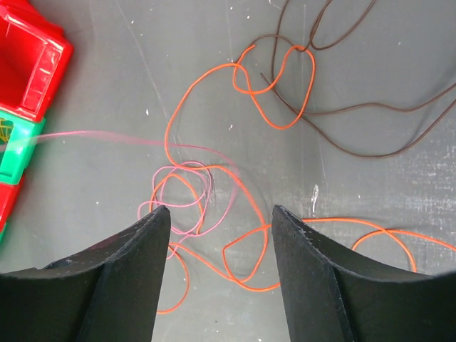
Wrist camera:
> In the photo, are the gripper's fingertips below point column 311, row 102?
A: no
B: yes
B
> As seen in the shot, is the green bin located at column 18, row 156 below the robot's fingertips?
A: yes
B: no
B
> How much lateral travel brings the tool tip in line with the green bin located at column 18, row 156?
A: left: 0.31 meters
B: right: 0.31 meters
A
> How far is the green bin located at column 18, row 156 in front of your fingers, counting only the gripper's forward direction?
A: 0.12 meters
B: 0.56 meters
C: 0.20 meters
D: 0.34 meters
C
